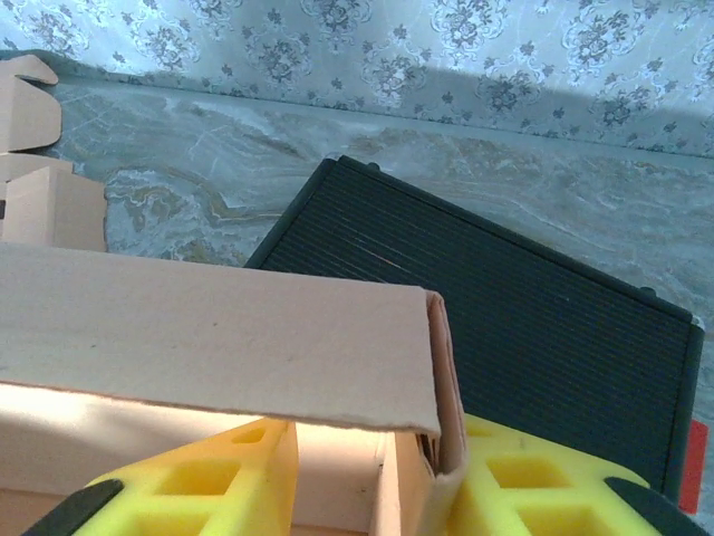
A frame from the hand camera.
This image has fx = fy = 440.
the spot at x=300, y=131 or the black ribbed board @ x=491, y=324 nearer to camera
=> The closer one is the black ribbed board @ x=491, y=324.
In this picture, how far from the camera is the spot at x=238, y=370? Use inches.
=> I'd say 2.8in.
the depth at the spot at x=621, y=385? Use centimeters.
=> Approximately 26.8cm.
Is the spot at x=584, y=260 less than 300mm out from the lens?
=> nope
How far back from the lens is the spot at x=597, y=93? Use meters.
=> About 0.423m from the camera.
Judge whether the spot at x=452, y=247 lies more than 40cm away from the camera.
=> nope
